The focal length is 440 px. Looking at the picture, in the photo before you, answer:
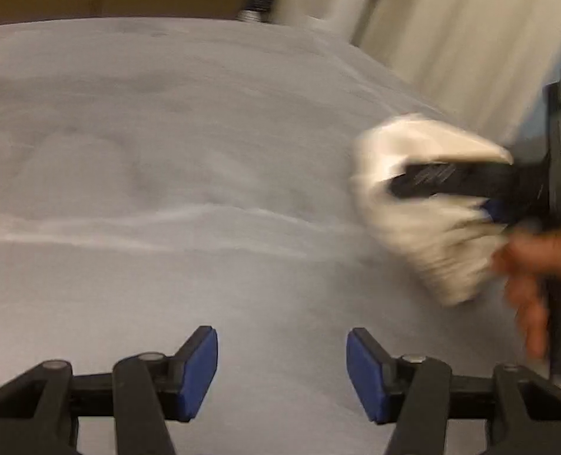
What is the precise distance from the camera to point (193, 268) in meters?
0.251

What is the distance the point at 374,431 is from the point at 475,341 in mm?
111

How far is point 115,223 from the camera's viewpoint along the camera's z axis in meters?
0.258

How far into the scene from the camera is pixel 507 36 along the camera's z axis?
1344mm

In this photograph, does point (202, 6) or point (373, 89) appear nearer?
point (373, 89)

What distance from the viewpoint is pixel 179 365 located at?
0.102 metres

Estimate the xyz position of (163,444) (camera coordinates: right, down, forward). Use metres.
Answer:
(-0.019, 0.036, 0.065)

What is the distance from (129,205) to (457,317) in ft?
0.764

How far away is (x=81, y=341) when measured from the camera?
0.195 meters

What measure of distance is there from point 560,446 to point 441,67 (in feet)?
5.903

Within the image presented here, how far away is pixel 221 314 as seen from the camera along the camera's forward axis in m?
0.233

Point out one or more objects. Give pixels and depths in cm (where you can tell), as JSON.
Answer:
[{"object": "garment", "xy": [432, 244]}, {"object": "grey table", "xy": [43, 191], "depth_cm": 26.0}]

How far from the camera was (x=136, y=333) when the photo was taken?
0.685 ft

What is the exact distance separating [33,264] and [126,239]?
59 mm

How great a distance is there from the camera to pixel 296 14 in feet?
5.558

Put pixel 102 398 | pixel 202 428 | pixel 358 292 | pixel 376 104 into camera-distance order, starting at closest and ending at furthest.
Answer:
pixel 102 398 < pixel 202 428 < pixel 358 292 < pixel 376 104

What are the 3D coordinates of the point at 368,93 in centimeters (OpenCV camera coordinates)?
(11.5, -17.7, 55.2)

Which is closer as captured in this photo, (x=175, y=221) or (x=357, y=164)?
(x=175, y=221)
